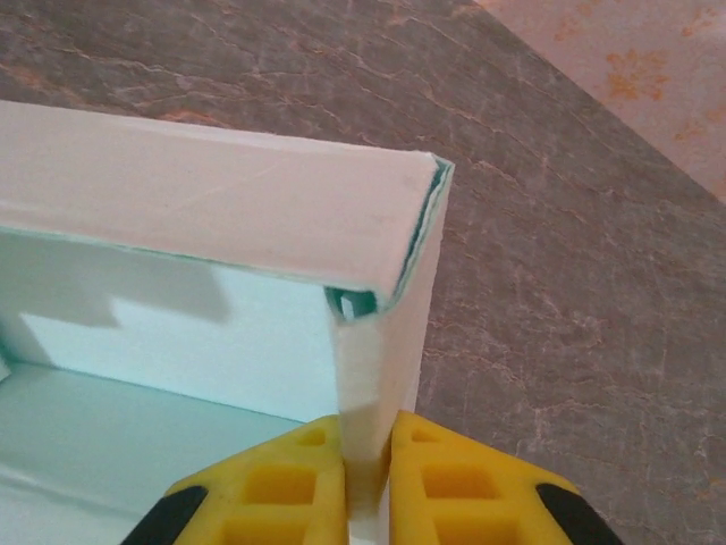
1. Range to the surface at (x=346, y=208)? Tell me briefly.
The depth at the surface at (x=346, y=208) is 6.9 centimetres.
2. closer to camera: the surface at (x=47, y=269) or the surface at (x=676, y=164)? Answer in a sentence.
When the surface at (x=47, y=269) and the surface at (x=676, y=164) are compared by distance to the camera, the closer is the surface at (x=47, y=269).
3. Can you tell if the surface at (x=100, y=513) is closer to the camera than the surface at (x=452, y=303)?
yes
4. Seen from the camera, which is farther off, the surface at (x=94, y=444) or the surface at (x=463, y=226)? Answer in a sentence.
In terms of distance to the camera, between the surface at (x=94, y=444) and the surface at (x=463, y=226) the larger belongs to the surface at (x=463, y=226).
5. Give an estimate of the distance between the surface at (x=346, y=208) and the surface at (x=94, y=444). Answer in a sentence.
A string stretched from the surface at (x=346, y=208) to the surface at (x=94, y=444) would measure 12.9 centimetres.
